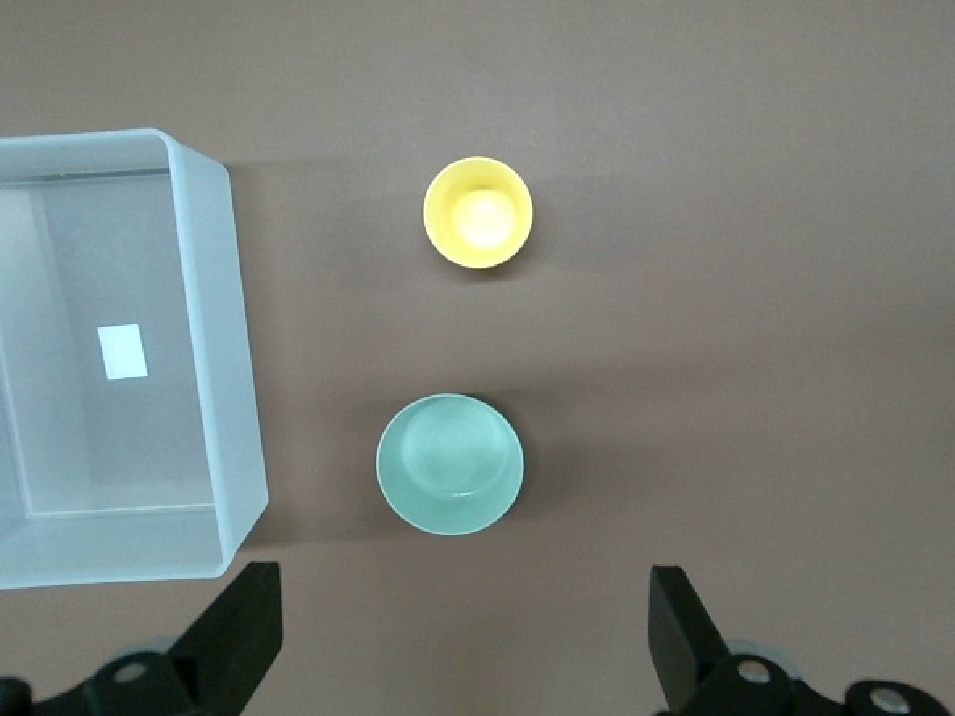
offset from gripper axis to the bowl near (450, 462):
1.6in to the left, 3.2in down
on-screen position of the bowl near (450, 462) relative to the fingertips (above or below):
above
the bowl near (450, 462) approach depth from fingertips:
15.2in
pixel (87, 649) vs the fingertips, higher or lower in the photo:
lower
